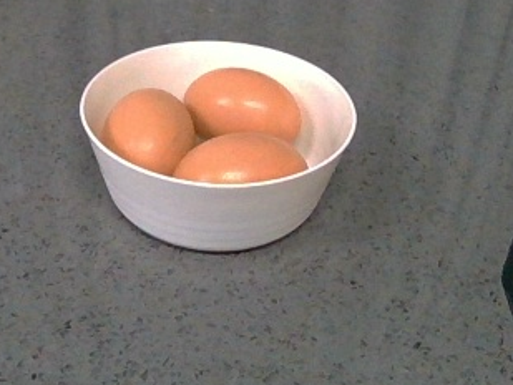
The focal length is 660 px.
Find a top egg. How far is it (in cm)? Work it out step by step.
Position in the image: (228, 100)
Endpoints: (184, 100), (297, 107)
Size in the image = √((297 − 184)² + (107 − 100)²) = 113 px
Physical size ≈ 5.2 cm
Depth = focal length × physical size ÷ size in the image = 660 × 5.2 ÷ 113 = 30.4 cm
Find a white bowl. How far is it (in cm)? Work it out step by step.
Position in the image: (198, 216)
Endpoints: (92, 146), (346, 146)
Size in the image = 346 − 92 = 254 px
Physical size ≈ 10.3 cm
Depth = focal length × physical size ÷ size in the image = 660 × 10.3 ÷ 254 = 26.8 cm
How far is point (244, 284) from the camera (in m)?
0.26
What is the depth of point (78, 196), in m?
0.30
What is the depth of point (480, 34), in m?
0.46
